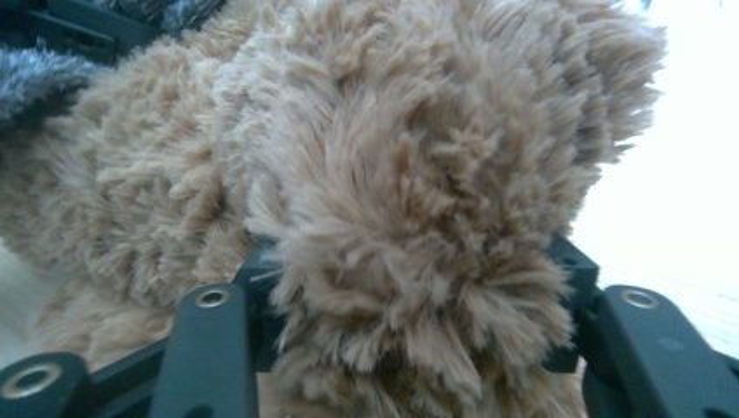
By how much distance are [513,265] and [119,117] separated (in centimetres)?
12.1

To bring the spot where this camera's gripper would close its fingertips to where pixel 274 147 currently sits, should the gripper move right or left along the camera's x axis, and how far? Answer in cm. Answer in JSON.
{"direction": "left", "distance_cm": 2.8}

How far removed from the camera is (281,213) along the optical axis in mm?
74

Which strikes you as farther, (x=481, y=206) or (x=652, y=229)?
(x=652, y=229)

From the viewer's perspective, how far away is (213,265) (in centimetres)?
9.7

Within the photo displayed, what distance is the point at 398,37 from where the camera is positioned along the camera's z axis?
0.07 meters

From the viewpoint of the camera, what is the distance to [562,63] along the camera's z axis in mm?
72

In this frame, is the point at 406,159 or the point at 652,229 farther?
the point at 652,229

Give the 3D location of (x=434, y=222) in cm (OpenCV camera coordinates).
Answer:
(1.2, 0.2, 6.7)

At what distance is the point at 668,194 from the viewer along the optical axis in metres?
0.17

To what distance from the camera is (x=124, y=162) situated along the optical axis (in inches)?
4.42

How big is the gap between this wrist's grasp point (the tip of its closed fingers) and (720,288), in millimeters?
122

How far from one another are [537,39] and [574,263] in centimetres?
4.3

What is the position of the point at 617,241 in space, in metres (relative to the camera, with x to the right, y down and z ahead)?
(0.105, 0.014, 0.159)

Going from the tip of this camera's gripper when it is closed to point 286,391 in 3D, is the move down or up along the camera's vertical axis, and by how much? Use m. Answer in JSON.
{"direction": "down", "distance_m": 0.031}

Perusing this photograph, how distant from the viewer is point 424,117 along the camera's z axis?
0.07 meters

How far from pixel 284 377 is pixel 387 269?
0.03 metres

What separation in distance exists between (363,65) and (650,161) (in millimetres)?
188

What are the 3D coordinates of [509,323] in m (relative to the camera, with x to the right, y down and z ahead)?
(0.025, 0.021, 0.067)

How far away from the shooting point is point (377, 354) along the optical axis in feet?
0.22

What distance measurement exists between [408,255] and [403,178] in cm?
1.3

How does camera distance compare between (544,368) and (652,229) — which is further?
(652,229)

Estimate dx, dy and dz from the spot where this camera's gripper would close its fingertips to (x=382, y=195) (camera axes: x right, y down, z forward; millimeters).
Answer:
(-6, -9, -45)

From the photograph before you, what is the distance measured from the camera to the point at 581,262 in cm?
7.1
